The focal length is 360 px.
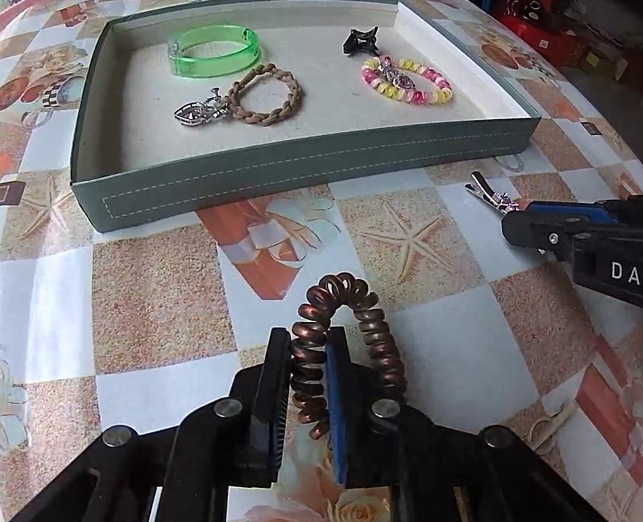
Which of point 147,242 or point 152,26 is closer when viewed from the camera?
point 147,242

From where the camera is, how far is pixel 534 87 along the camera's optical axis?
12.16 inches

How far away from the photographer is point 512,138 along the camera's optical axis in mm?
216

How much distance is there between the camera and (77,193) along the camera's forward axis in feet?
0.424

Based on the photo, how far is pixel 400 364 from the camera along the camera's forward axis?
12.0 cm

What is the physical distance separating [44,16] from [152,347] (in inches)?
18.74

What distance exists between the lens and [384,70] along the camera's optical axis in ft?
0.781

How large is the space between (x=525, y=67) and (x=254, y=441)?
45.1 centimetres

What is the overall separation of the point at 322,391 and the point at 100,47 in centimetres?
27.4

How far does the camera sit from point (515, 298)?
17.2cm

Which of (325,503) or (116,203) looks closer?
(325,503)

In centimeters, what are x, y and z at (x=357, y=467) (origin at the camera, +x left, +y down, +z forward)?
(-0.7, 4.2, 6.4)

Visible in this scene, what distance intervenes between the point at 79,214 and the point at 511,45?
0.490 metres

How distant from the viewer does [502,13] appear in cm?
135.9

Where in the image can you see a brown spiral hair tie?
[376, 331]

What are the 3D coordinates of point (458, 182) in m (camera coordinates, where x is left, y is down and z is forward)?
(-0.085, -0.048, 0.209)

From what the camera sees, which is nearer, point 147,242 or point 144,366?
point 144,366

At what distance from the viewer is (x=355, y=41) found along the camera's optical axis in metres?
0.260
